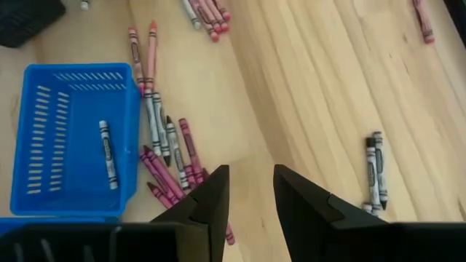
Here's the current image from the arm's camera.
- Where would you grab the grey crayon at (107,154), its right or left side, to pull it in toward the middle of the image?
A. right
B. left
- A
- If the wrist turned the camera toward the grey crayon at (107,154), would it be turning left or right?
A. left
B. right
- A
